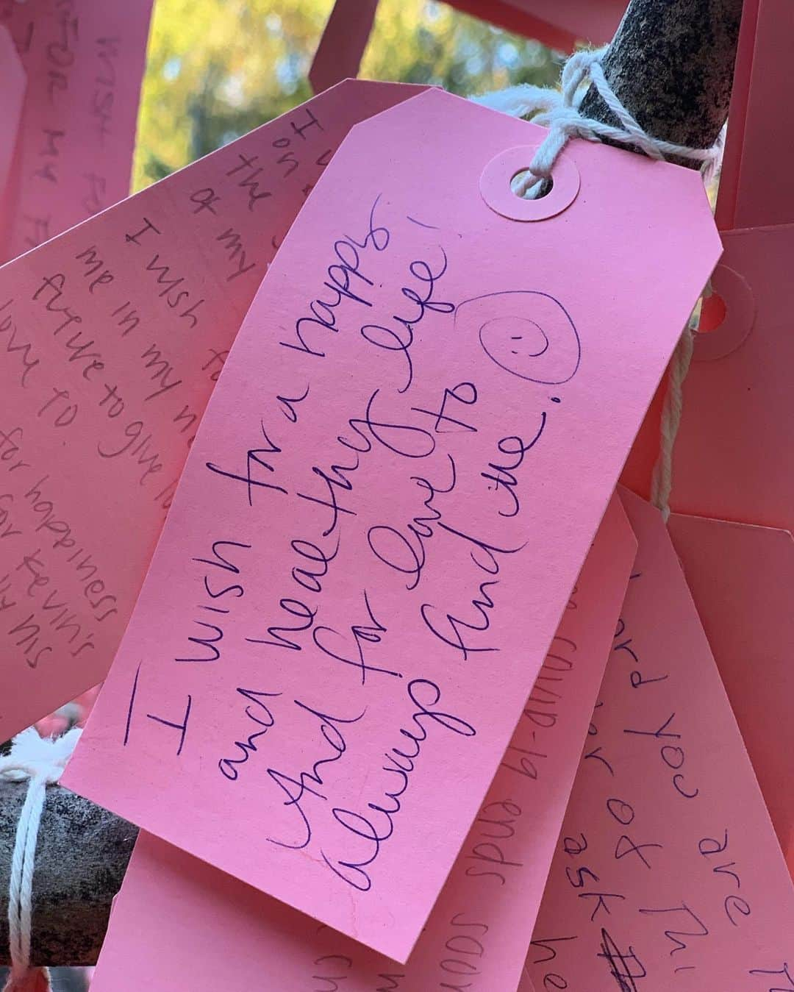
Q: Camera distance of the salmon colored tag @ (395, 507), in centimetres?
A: roughly 19.4 centimetres
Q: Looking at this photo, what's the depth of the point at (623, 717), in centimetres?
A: roughly 21.2 centimetres
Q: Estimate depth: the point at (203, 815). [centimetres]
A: roughly 19.0 centimetres
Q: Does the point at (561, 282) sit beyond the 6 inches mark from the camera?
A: yep
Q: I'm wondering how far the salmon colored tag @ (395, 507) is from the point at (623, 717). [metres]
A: roughly 0.053 metres
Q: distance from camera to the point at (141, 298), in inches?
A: roughly 8.3 inches
